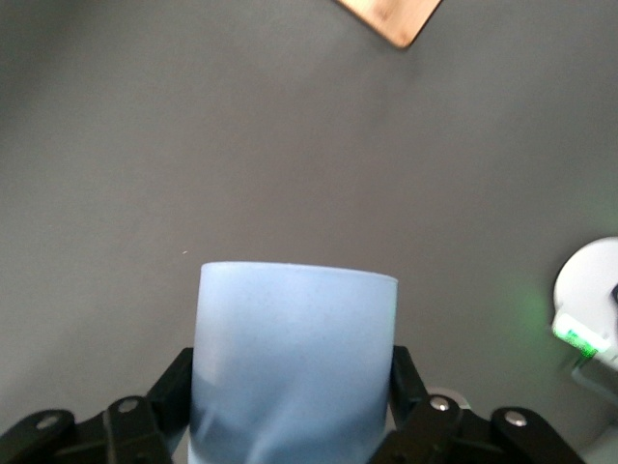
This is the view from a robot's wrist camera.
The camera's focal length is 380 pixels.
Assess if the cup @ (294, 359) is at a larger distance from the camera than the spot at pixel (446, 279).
no
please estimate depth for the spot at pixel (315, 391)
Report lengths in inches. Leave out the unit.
4.4
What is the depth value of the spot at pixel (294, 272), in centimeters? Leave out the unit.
11.0
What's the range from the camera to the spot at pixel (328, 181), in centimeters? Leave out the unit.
52.9
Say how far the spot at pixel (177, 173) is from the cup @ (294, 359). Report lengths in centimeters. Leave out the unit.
48.0
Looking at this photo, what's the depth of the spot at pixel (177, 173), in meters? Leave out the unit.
0.534
